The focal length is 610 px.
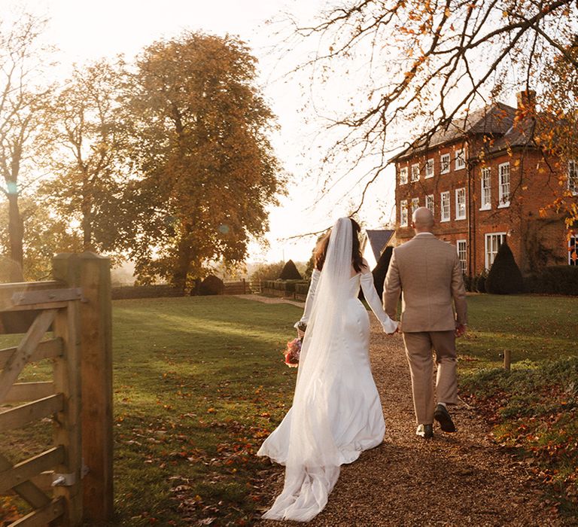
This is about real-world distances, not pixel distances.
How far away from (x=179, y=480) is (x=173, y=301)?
2623 centimetres

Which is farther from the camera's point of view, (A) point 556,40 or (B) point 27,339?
(A) point 556,40

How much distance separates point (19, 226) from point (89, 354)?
2947 centimetres

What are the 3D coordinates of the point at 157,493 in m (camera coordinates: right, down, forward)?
(-0.98, 1.71, 4.55)

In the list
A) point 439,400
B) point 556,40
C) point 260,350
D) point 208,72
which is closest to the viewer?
point 439,400

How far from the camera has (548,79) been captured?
9.73m

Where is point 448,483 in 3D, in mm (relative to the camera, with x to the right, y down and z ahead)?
(1204, 1657, 4598)

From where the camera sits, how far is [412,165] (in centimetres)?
1051

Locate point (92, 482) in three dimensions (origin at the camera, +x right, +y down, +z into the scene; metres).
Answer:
(-1.23, 1.37, 3.84)

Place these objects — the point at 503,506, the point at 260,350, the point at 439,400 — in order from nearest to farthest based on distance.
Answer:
the point at 503,506 → the point at 439,400 → the point at 260,350

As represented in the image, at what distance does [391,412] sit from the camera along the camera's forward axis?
725 cm

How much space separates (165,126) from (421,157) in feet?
87.2

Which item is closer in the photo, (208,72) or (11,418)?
(11,418)

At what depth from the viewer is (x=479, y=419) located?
6.86 meters

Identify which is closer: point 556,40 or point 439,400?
point 439,400

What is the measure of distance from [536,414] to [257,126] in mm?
29532

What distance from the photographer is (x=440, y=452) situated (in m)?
5.44

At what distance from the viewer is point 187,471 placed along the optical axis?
514cm

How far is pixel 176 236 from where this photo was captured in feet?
118

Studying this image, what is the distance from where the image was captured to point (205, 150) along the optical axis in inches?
1204

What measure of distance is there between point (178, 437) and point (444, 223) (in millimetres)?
33055

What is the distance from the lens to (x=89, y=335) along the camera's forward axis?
3811 millimetres

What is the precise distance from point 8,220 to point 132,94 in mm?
9922
